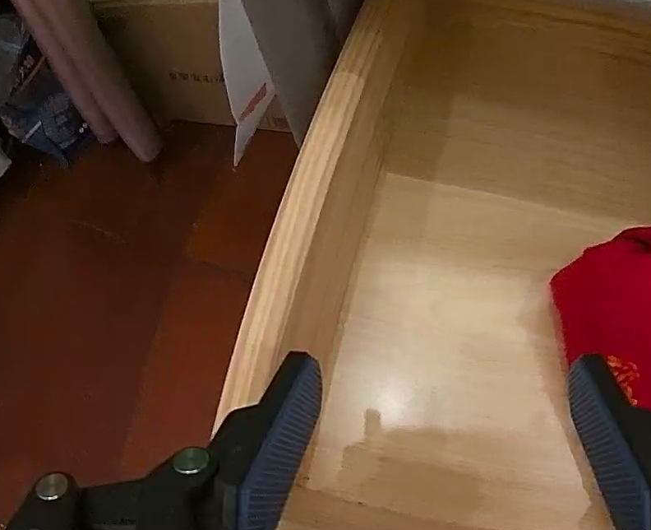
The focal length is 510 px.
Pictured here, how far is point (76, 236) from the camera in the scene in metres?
0.676

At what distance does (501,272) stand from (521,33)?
0.518ft

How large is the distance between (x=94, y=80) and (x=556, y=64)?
0.474 metres

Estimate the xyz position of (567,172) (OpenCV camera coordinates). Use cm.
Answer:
(12.6, -4.8, 24.1)

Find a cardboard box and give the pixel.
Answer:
[164, 44]

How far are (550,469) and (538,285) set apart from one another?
88 millimetres

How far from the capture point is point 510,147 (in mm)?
251

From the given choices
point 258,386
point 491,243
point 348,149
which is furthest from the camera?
point 491,243

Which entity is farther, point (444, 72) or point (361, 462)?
point (444, 72)

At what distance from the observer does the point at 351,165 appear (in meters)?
0.204

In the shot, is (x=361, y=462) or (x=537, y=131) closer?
(x=361, y=462)

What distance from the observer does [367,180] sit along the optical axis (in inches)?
9.33

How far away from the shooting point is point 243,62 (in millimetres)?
237

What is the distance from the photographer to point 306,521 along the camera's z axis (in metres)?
0.148

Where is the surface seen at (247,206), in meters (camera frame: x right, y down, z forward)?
(-0.099, -0.071, 0.632)

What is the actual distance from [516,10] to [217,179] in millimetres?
472

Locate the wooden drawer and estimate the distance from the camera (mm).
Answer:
[320,183], 181 mm

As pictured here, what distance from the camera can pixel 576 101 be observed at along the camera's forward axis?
25.3 centimetres

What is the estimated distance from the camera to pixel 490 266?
233mm
